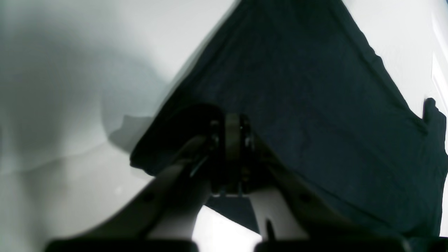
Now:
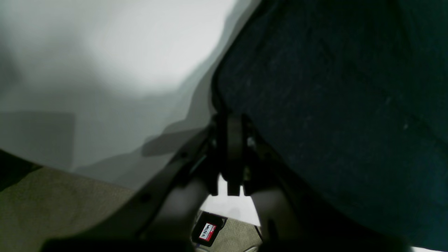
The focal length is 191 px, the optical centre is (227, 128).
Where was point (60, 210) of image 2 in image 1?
out of view
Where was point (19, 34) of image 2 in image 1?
out of view
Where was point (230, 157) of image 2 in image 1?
on the gripper
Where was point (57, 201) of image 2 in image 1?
out of view
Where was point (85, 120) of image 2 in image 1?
out of view
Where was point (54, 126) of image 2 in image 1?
out of view
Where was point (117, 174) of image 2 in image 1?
out of view
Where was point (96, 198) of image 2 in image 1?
out of view
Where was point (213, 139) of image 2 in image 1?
on the gripper
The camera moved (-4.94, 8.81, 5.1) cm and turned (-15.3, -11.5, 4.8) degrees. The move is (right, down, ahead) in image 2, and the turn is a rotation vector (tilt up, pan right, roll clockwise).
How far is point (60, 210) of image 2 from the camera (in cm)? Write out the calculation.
Same point in image 1: out of view, so can't triangulate
Estimated depth ≈ 74.1 cm
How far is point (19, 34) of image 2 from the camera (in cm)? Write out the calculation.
Same point in image 1: out of view, so can't triangulate
Estimated depth ≈ 9.5 cm
